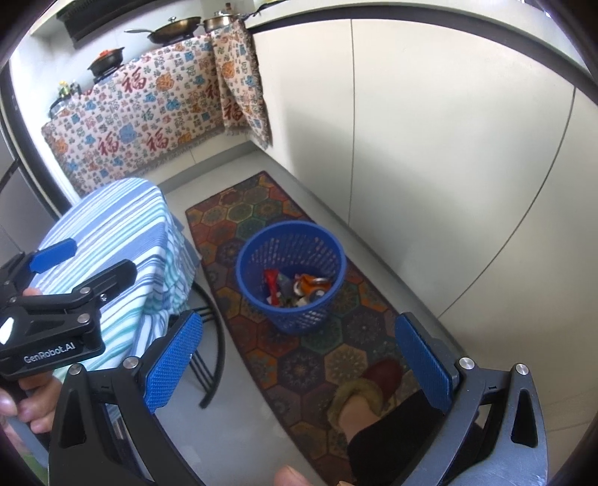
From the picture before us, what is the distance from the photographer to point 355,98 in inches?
15.76

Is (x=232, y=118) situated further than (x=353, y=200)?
Yes

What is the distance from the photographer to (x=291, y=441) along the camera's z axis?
0.456 meters

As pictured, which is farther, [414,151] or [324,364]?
[324,364]

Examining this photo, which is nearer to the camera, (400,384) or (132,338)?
(132,338)

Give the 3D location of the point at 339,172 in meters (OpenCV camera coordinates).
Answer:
(0.121, -0.213, 0.618)

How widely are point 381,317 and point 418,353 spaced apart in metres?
0.624

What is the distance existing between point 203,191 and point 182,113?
432 millimetres

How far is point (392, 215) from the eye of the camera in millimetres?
509

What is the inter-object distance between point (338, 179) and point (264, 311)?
42.4 cm

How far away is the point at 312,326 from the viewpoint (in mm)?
587

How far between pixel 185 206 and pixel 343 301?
88.8cm

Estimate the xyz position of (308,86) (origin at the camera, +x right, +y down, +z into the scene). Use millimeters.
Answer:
(30, -429, 506)

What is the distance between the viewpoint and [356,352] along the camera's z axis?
1.937 ft

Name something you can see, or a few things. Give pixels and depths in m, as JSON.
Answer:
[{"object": "trash", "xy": [295, 288], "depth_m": 0.645}, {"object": "rug", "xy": [299, 366], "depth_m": 0.585}, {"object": "basket", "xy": [303, 318], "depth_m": 0.474}, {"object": "table", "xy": [112, 232], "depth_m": 0.345}]

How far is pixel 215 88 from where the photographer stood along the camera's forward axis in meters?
0.881

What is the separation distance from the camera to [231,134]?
1020mm

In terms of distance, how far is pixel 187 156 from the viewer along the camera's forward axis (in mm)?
1065
